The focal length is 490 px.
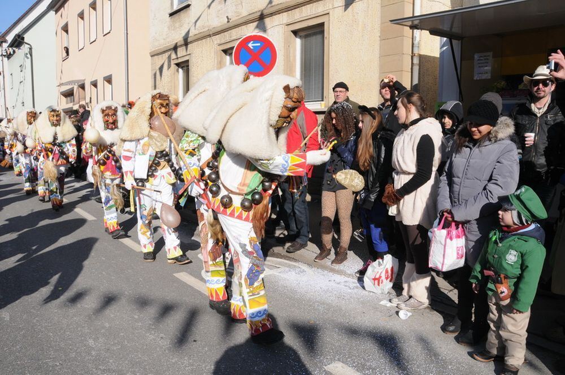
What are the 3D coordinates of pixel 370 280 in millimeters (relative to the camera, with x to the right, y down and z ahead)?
(855, 905, 4754)

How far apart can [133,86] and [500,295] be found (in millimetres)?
16568

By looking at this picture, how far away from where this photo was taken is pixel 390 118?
221 inches

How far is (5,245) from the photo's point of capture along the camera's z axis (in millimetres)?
6711

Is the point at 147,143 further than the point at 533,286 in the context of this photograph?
Yes

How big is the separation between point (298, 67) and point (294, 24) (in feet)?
2.92

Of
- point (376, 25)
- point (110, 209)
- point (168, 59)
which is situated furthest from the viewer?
point (168, 59)

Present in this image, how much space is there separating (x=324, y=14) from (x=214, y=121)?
6826 millimetres

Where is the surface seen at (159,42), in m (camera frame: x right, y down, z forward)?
(-4.00, -4.74, 15.91)

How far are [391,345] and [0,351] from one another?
289cm

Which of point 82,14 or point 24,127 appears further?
point 82,14

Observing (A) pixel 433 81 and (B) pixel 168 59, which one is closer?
(A) pixel 433 81

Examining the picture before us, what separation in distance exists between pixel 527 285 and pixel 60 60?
2823cm

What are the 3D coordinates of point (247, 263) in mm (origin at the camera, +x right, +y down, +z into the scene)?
(-263, 566, 3641)

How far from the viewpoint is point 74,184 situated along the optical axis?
43.2ft

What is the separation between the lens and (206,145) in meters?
4.00

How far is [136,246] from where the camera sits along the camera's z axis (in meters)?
6.71

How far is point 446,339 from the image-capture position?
378 cm

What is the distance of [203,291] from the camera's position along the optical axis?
16.0 feet

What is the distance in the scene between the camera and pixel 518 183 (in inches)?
189

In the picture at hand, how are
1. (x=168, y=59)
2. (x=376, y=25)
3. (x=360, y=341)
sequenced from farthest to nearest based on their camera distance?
1. (x=168, y=59)
2. (x=376, y=25)
3. (x=360, y=341)

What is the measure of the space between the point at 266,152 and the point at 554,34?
603 centimetres

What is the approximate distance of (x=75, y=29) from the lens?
23.8 m
